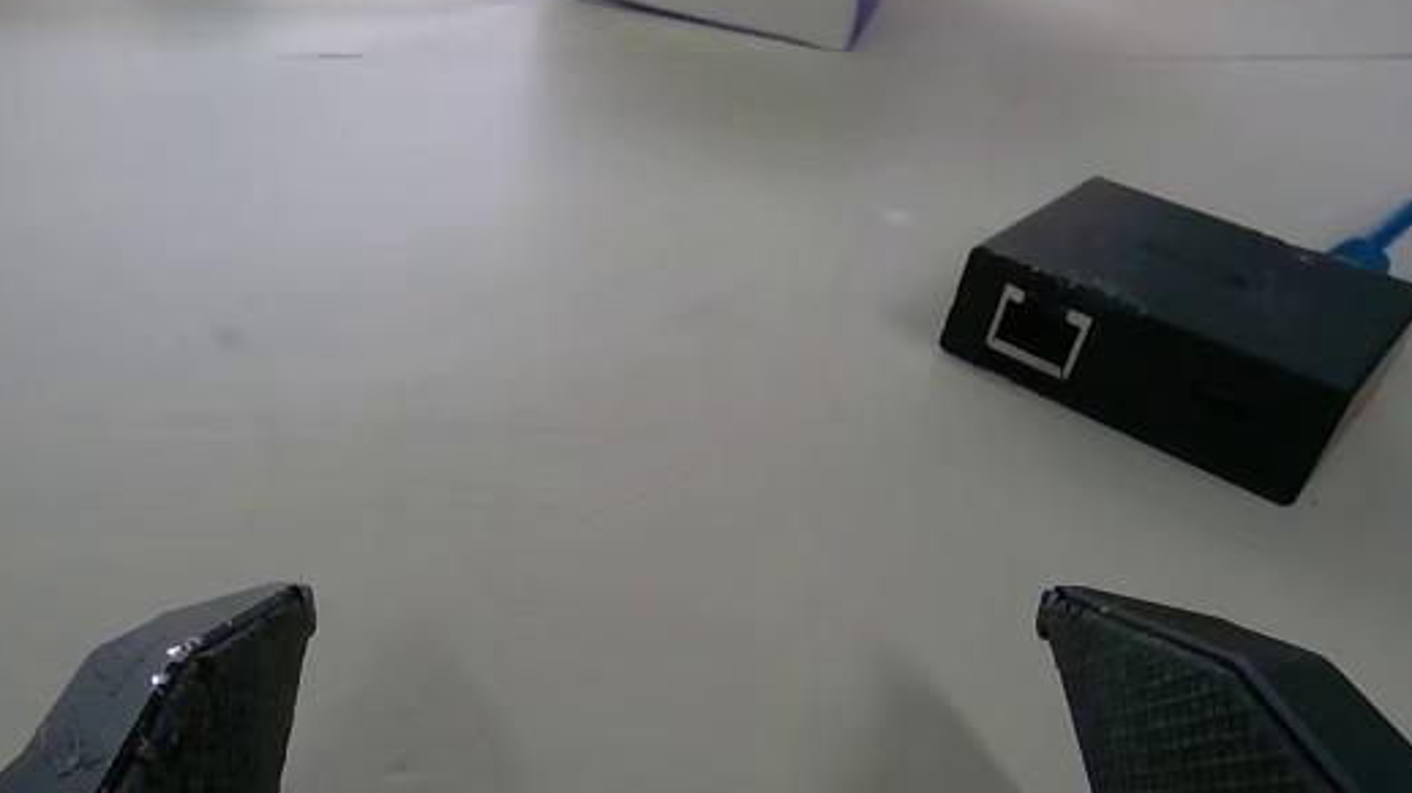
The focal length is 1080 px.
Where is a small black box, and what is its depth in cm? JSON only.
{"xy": [1225, 341], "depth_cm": 15.4}
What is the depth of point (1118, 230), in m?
0.18
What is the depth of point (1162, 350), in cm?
16.0
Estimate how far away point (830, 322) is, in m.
0.19
